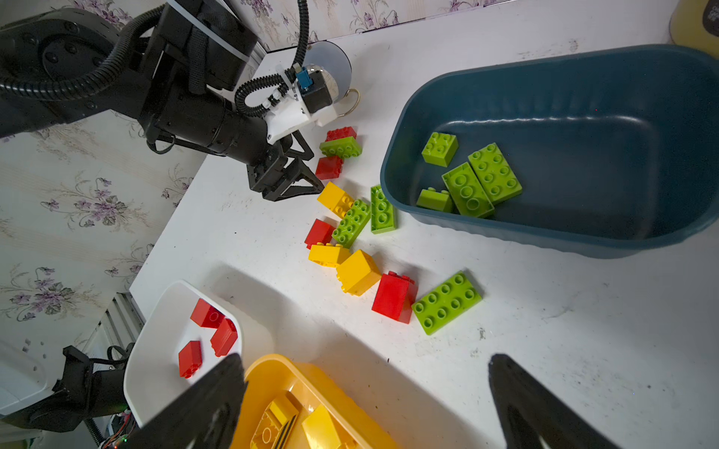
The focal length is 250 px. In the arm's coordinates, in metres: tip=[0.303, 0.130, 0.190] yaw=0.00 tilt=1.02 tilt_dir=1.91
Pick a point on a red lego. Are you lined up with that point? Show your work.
Red lego: pixel (395, 296)
Where the gripper would land, going straight down: (453, 360)
Offset right in the image ≈ -0.043 m
Offset up in the image ≈ 0.054 m
Image right, in the arm's axes = (cos(yaw), sin(yaw)) = (cos(0.00), sin(0.00)) = (1.000, 0.000)
Image up, in the arm's axes = (-sin(yaw), cos(yaw)) = (0.000, 1.000)
Move = offset right × image right + offset up × image up = -0.043 × (1.000, 0.000) + 0.054 × (0.000, 1.000) = (-0.043, 0.054) m
Goal = tip + move = (0.303, 0.130) + (-0.043, 0.054) = (0.260, 0.184) m
Length of the move = √((-0.043)² + 0.054²) = 0.069 m
Lined up (within 0.02 m)? 0.069 ≥ 0.02, so no
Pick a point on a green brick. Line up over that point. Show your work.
Green brick: pixel (455, 295)
Where the gripper would land, going straight down: (453, 360)
Offset right in the image ≈ 0.013 m
Offset up in the image ≈ 0.054 m
Image right, in the arm's axes = (cos(yaw), sin(yaw)) = (cos(0.00), sin(0.00)) = (1.000, 0.000)
Image up, in the arm's axes = (-sin(yaw), cos(yaw)) = (0.000, 1.000)
Move = offset right × image right + offset up × image up = 0.013 × (1.000, 0.000) + 0.054 × (0.000, 1.000) = (0.013, 0.054) m
Goal = tip + move = (0.303, 0.130) + (0.013, 0.054) = (0.316, 0.184) m
Length of the move = √(0.013² + 0.054²) = 0.056 m
Lined up to begin with (within 0.02 m)? 0.056 ≥ 0.02, so no
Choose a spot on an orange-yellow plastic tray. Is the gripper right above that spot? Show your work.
Orange-yellow plastic tray: pixel (273, 376)
Where the gripper would land, going straight down: (453, 360)
Offset right in the image ≈ -0.196 m
Offset up in the image ≈ -0.015 m
Image right, in the arm's axes = (cos(yaw), sin(yaw)) = (cos(0.00), sin(0.00)) = (1.000, 0.000)
Image up, in the arm's axes = (-sin(yaw), cos(yaw)) = (0.000, 1.000)
Move = offset right × image right + offset up × image up = -0.196 × (1.000, 0.000) + (-0.015) × (0.000, 1.000) = (-0.196, -0.015) m
Goal = tip + move = (0.303, 0.130) + (-0.196, -0.015) = (0.107, 0.115) m
Length of the move = √((-0.196)² + (-0.015)²) = 0.197 m
Lined up (within 0.02 m)? 0.197 ≥ 0.02, so no
